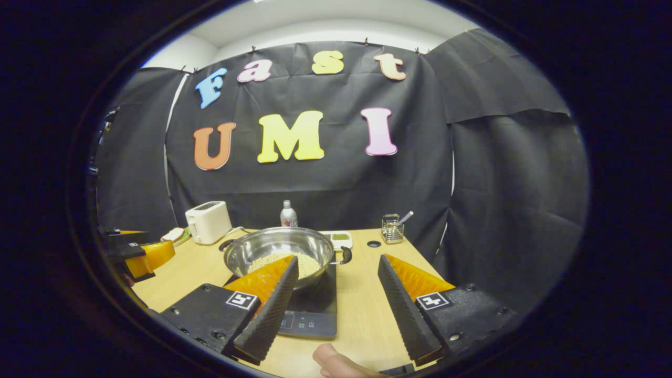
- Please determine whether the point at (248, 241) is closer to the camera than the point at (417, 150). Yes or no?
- yes
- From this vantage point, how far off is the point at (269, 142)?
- approximately 818 millimeters
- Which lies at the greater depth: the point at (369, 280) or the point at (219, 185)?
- the point at (219, 185)
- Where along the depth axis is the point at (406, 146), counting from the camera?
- approximately 830 millimeters
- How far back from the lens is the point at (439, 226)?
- approximately 881 millimeters
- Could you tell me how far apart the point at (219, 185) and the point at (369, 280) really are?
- approximately 936 millimeters
